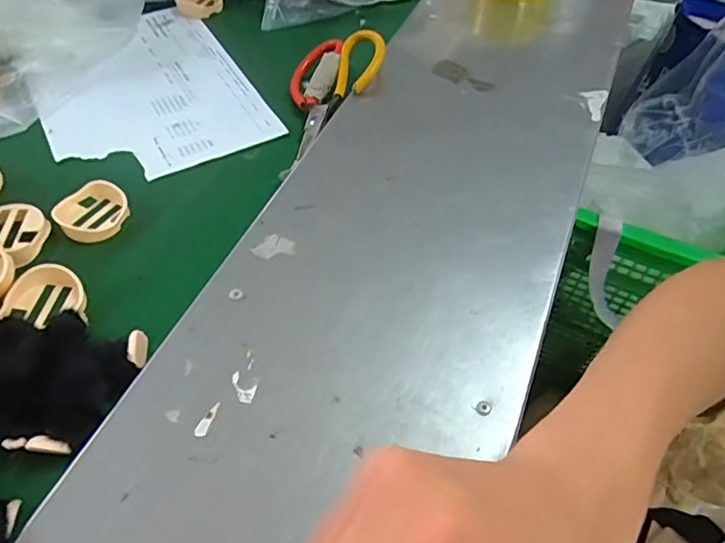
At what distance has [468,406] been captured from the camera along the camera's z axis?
0.354 m

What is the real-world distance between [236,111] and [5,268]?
264mm

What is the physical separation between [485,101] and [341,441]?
0.363 m

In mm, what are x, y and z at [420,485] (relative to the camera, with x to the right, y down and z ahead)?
(17, 64, 163)

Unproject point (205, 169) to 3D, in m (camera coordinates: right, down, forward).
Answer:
(-0.147, -0.096, 0.512)

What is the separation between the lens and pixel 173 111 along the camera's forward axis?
561 millimetres

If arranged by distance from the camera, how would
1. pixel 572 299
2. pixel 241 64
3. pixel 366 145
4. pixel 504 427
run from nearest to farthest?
pixel 504 427 < pixel 366 145 < pixel 241 64 < pixel 572 299

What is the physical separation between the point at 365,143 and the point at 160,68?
277mm

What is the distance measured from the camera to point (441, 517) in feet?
0.494

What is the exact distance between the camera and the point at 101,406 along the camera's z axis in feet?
1.156

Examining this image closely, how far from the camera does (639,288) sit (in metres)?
0.759

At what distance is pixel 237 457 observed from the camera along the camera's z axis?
0.329 metres

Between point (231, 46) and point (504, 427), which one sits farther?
point (231, 46)

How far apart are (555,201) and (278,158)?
0.841 feet

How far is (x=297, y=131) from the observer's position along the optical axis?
54.1cm

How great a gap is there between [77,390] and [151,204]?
19.0cm

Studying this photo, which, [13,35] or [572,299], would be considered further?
[572,299]

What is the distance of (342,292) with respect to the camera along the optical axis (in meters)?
0.402

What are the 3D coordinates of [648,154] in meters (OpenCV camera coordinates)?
(0.453, -0.185, 0.863)

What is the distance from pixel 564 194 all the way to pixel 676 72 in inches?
22.69

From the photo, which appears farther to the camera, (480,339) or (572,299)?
(572,299)

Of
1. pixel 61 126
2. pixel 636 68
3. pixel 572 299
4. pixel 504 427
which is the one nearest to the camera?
pixel 504 427

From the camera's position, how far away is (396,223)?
1.453 feet
